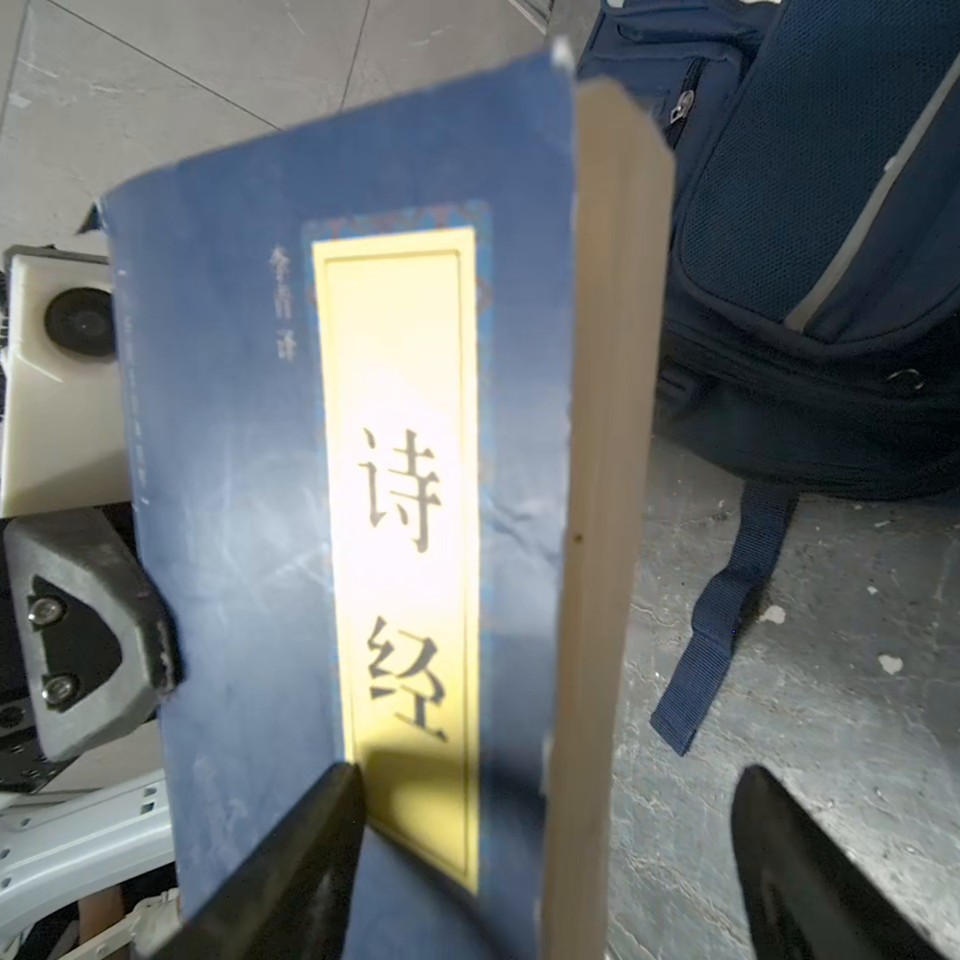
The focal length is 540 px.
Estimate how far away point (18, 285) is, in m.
0.15
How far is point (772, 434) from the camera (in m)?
0.23
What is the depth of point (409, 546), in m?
0.08
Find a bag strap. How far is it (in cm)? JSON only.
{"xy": [767, 505], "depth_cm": 26.4}
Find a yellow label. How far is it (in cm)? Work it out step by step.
Location: (394, 282)
Endpoints: (393, 235), (403, 844)
Span in pixels = √((403 − 393)² + (844 − 235)²) = 609 px
Actual span ≈ 8.9 cm
Distance from the camera = focal length × actual span ÷ span in pixels = 540 × 8.9 ÷ 609 = 7.9 cm
